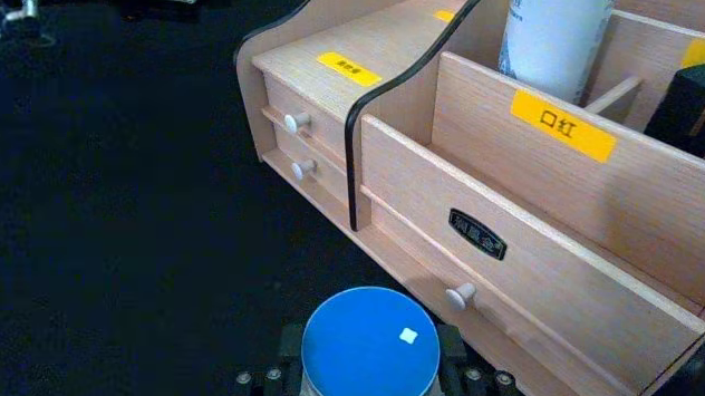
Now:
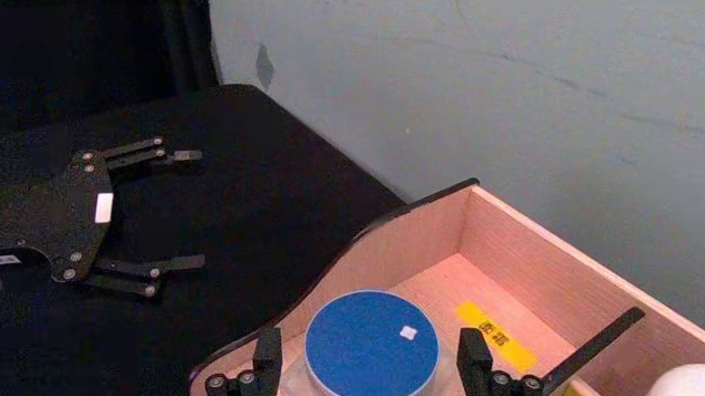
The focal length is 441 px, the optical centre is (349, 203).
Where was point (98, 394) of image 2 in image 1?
[147, 141]
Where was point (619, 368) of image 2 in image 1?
hidden
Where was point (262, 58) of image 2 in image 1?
out of view
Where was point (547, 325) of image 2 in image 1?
hidden
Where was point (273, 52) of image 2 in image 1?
out of view
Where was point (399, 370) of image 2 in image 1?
moved
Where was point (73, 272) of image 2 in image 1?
out of view
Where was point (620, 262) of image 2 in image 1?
out of view
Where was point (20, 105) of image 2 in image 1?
out of view
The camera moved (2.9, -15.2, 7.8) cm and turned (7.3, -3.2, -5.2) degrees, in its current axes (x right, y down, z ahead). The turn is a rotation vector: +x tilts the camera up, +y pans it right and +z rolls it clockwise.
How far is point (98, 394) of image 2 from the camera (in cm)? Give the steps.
Match in image 1: (147, 141)
Lens distortion: small
With the camera's turn undone = (147, 141) rotated by (-7.3, 3.2, 5.2) degrees = (182, 182)
Disparity in y = 182 − 394 = -212 px
Pixels from centre = 182 − 203 = -21 px
Depth = (focal length × move down − pixels from centre × move ahead) ÷ disparity = (441 × (-15.2) − (-21) × 7.8) ÷ (-212) = (-6703.2 − (-163.8)) ÷ (-212) = -6539.4 ÷ (-212) = 30.8 cm
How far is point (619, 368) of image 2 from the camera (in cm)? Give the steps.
Match in image 1: hidden, so can't triangulate
Estimated depth ≈ 21.4 cm
